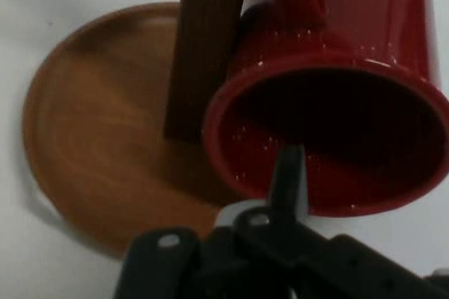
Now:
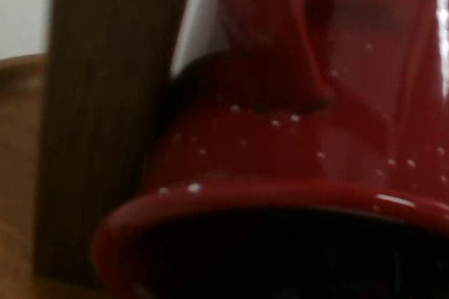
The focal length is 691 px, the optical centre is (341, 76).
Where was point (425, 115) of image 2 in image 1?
[378, 19]
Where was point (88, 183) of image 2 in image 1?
[201, 73]
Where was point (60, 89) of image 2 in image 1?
[188, 20]
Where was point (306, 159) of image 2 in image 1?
[318, 44]
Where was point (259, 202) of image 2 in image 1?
[297, 65]
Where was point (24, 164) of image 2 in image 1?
[145, 74]
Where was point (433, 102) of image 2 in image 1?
[383, 12]
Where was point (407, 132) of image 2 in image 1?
[368, 28]
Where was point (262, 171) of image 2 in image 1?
[297, 51]
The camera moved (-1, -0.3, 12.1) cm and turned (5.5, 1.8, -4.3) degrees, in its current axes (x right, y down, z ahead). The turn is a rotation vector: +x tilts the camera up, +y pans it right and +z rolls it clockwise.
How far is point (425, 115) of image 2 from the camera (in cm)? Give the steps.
Match in image 1: (378, 19)
Lens distortion: small
Corrected for the turn = (378, 19) rotated by (-5.5, -1.8, 4.3) degrees = (358, 88)
Shift in x = 358 - 425 = -67 px
Pixels from centre = 358 - 341 = 17 px
Depth = (focal length · move right - pixels from centre · move ahead) / shift = (691 · (-1) - 17 · 12.1) / (-67) = (-691 - 205.7) / (-67) = -896.7 / (-67) = 13.4 cm
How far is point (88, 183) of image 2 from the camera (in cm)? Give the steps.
Match in image 1: (201, 73)
Lens distortion: small
Corrected for the turn = (201, 73) rotated by (-5.5, -1.8, 4.3) degrees = (176, 128)
Shift in x = 176 - 88 = 88 px
Pixels from centre = 176 - 341 = -165 px
Depth = (focal length · move right - pixels from centre · move ahead) / shift = (691 · (-1) - (-165) · 12.1) / 88 = (-691 - (-1996.5)) / 88 = 1305.5 / 88 = 14.8 cm
